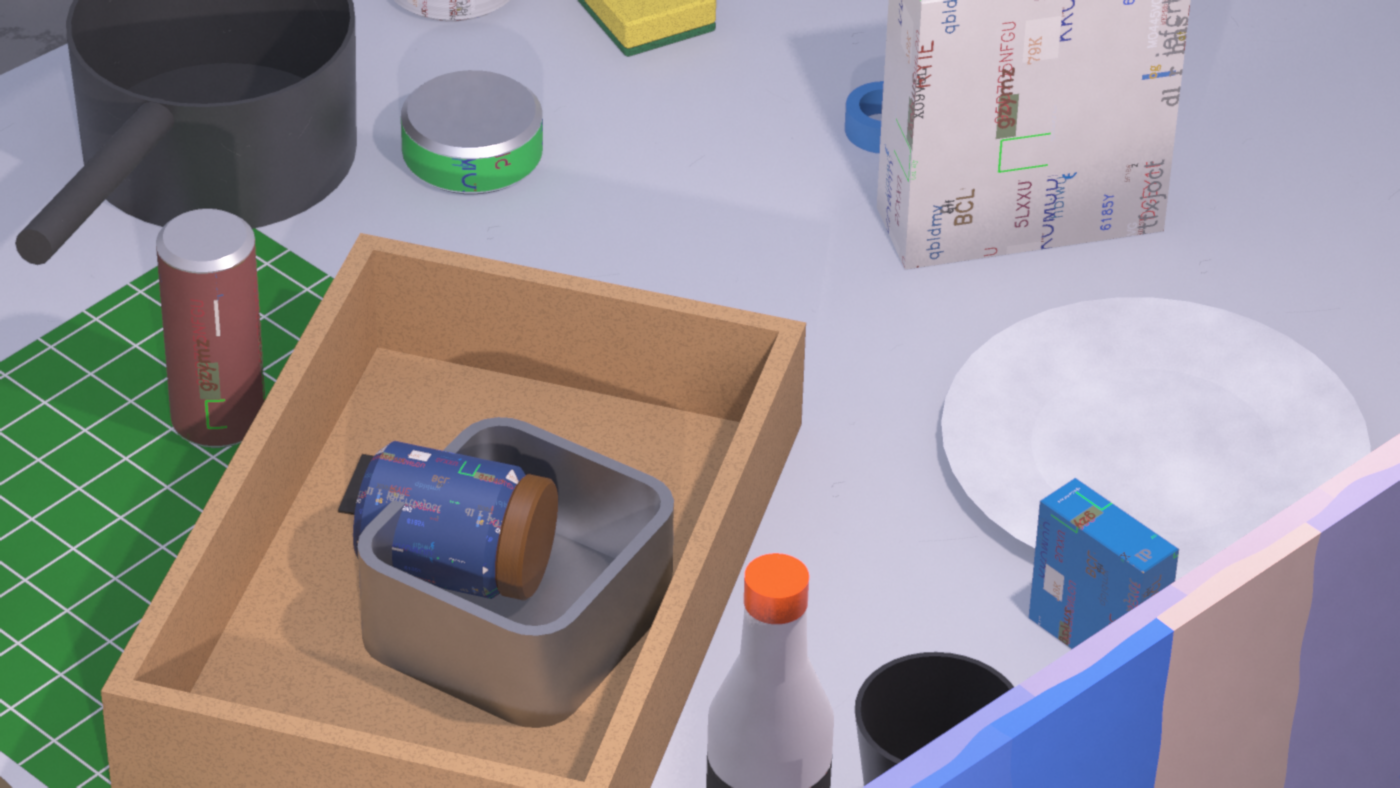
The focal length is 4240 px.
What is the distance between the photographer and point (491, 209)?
2521mm

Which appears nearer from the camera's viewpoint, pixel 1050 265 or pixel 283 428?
pixel 283 428

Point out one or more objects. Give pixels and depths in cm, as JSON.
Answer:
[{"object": "can", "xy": [211, 326], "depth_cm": 229.3}, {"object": "pot", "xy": [205, 144], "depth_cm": 245.4}]

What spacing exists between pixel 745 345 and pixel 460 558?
8.77 inches

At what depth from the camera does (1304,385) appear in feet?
7.858

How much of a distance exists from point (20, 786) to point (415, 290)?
1.274ft

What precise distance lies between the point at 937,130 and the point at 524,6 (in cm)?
36.7

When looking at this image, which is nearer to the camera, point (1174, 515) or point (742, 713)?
point (742, 713)

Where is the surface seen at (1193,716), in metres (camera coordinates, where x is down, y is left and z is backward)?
(0.138, -0.211, -1.815)

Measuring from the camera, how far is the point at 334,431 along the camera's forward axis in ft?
7.757

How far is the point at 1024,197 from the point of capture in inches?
97.28

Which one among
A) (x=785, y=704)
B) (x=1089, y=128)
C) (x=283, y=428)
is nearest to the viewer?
(x=785, y=704)

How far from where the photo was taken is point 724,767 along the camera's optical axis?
200.7cm

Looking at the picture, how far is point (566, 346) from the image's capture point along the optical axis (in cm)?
237.7

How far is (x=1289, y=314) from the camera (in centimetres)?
246.1

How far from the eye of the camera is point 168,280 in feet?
7.488

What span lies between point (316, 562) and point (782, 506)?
0.258 m

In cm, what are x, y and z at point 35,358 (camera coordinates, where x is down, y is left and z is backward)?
(-2.0, 37.8, -241.1)
